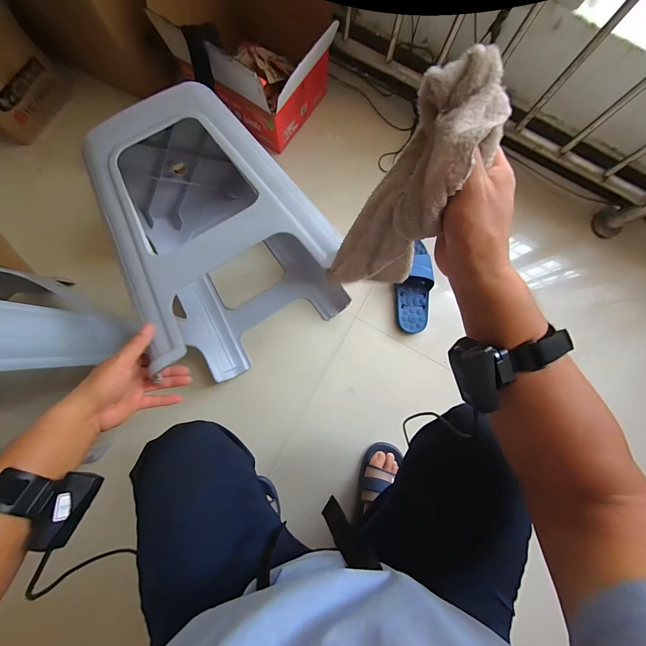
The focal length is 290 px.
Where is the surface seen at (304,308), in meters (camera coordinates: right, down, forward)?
(-0.053, -0.040, 0.811)

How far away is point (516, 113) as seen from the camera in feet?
2.47

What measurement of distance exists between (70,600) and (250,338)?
57.5 centimetres

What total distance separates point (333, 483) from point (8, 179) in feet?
4.08

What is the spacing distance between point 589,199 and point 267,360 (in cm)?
115.5

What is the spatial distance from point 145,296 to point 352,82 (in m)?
0.97

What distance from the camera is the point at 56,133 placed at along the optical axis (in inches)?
34.60

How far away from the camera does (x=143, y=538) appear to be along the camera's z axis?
394 mm

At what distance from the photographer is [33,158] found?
0.86 metres

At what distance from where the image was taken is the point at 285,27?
0.95 meters

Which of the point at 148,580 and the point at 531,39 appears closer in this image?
the point at 148,580

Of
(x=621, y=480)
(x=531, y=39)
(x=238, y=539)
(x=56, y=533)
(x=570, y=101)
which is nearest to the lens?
(x=621, y=480)

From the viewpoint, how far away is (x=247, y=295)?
796 millimetres

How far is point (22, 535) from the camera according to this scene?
0.953 ft

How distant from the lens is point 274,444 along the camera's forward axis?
2.495 feet

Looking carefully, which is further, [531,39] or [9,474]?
[531,39]

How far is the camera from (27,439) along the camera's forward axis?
1.032 ft

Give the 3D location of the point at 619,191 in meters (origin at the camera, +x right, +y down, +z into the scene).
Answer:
(0.786, -0.349, 0.769)

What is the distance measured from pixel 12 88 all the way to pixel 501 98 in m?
1.21

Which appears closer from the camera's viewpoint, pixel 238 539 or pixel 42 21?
pixel 238 539

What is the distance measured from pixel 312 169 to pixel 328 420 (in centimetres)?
91.9

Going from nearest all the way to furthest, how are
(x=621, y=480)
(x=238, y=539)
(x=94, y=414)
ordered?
(x=621, y=480)
(x=94, y=414)
(x=238, y=539)

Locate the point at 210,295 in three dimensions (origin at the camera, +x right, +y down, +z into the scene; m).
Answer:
(-0.295, -0.072, 0.763)
